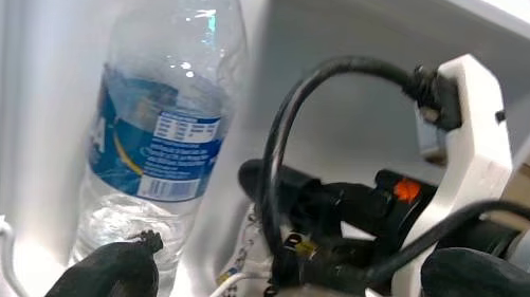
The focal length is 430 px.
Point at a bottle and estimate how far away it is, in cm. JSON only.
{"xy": [176, 61], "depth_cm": 17.9}
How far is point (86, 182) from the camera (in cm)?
21.9
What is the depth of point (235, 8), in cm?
19.1
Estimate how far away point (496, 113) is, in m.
0.189
